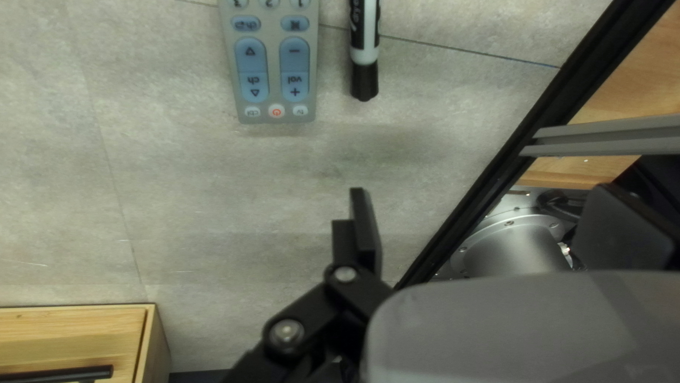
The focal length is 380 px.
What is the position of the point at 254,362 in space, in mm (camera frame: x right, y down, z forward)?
(-20, 40, 91)

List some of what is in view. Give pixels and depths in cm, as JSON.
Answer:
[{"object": "black cap", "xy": [363, 77], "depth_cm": 22.4}]

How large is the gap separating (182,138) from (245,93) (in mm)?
73

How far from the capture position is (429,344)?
2.75 inches

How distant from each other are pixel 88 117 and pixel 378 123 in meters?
0.19

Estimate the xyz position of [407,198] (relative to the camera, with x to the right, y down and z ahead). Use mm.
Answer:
(63, 4, 345)

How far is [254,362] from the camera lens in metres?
0.09

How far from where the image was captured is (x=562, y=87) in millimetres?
246

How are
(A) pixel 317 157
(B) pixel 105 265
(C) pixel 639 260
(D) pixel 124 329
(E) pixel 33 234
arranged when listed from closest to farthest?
(C) pixel 639 260, (A) pixel 317 157, (E) pixel 33 234, (B) pixel 105 265, (D) pixel 124 329

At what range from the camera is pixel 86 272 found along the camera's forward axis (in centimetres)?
37.3

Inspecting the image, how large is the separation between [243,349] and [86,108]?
456 mm

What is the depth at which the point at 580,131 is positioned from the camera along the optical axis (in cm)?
24.6

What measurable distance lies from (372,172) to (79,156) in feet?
0.70

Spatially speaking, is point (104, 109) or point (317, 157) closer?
point (104, 109)

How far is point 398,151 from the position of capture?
29.7cm

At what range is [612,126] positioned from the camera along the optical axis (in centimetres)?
22.5

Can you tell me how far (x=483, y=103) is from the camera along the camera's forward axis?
27.0 centimetres

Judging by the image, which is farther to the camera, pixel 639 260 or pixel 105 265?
pixel 105 265
